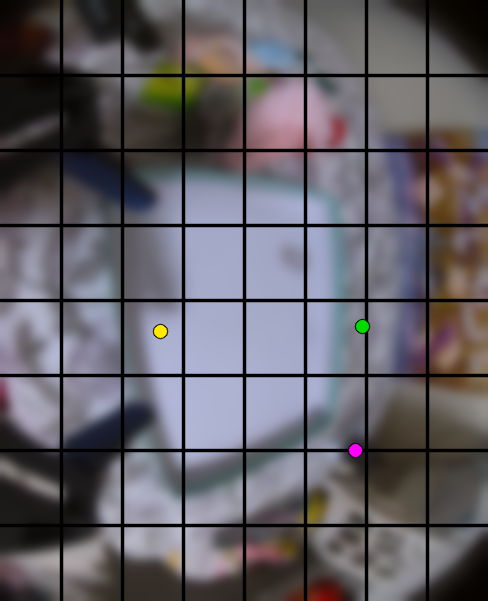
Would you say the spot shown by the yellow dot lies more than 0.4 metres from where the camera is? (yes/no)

no

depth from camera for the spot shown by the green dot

0.330 metres

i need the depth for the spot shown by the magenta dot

0.293 metres

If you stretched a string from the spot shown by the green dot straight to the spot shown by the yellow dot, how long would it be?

0.318 metres

